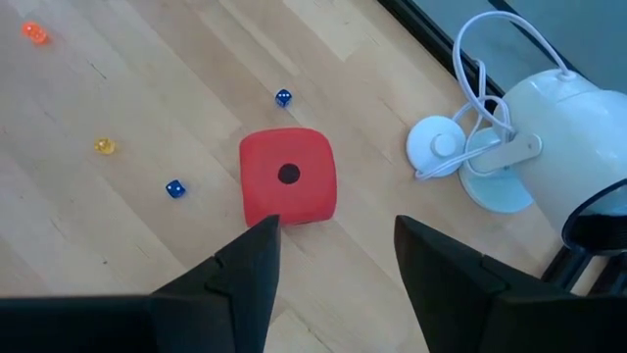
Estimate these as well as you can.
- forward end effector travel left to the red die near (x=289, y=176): 147 millimetres.
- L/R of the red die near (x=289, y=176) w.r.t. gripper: Left.
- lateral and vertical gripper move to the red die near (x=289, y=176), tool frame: Left 29 millimetres, down 37 millimetres.
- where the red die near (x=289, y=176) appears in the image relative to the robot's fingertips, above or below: Above.
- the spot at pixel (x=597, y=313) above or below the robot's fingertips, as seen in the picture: Below.
